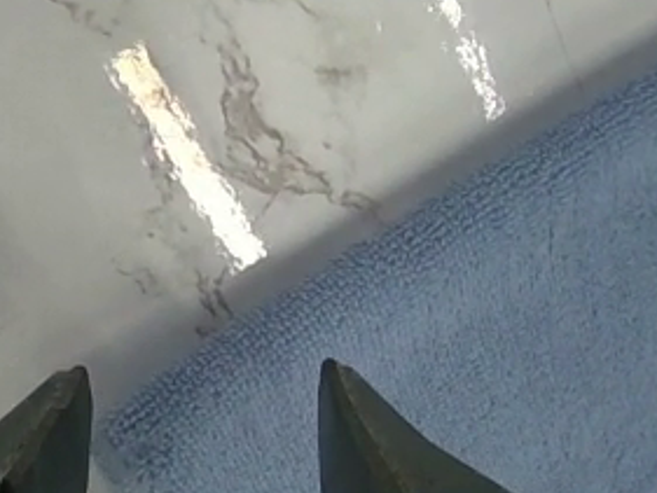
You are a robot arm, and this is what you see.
Please report the distance between the lens and the surface at (632,94). [mm] Number only.

208

Please report the distance between the lens and the surface at (632,417). [mm] Number only.

237

Please report the distance between the lens and the surface at (632,330). [mm] Number only.

227

Please report the distance between the lens and the surface at (330,199). [mm] Number only.

185

Please report the distance between the lens and the surface at (148,38). [mm] Number only.

159

Please report the distance between the lens and the surface at (302,442). [mm] Number only.

183

